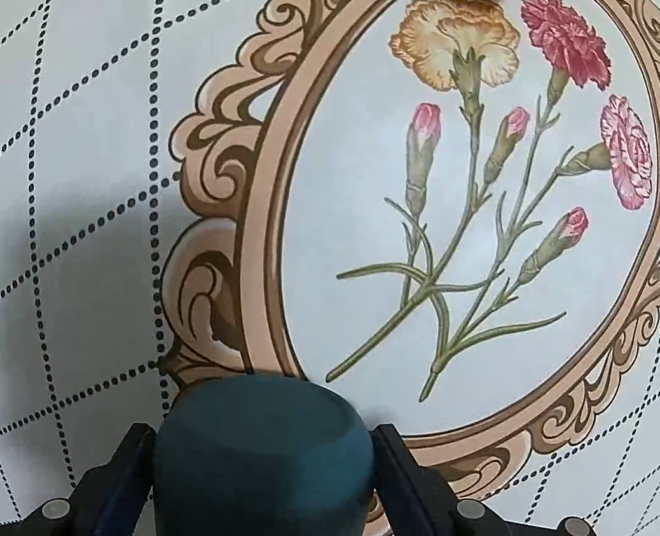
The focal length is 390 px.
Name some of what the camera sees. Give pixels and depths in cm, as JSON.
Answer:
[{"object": "teal cup", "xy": [257, 527], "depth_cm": 7.1}]

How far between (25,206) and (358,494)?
169mm

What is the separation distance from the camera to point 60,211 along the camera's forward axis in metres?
0.133

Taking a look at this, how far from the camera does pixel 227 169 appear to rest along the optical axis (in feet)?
0.429

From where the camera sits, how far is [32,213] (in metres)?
0.133

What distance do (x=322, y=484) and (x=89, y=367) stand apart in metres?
0.119

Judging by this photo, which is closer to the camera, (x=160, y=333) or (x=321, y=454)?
(x=321, y=454)

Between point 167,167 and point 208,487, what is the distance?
0.109m

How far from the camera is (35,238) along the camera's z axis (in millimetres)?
133

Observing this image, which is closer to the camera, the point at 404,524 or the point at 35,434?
the point at 404,524

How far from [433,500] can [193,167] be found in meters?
0.127

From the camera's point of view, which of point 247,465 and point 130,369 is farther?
point 130,369

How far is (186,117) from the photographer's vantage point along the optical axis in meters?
0.129

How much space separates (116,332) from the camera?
0.139 m

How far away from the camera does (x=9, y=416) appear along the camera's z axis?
14.3 cm

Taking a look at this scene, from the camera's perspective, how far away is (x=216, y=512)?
2.81 inches

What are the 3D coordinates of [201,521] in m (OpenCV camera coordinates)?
(-0.028, 0.057, 0.072)

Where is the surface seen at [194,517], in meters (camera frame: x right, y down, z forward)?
(-0.030, 0.057, 0.073)
